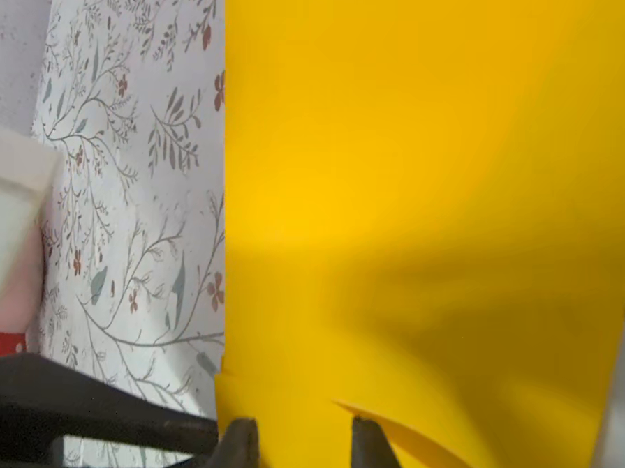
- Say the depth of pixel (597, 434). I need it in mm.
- ~89 mm.
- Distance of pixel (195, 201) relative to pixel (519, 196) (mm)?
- ~146 mm.
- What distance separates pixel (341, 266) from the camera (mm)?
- ~124 mm.
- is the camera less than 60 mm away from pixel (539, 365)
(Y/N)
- N.
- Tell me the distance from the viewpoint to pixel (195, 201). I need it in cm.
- ~20.7 cm.
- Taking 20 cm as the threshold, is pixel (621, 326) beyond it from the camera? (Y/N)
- N.
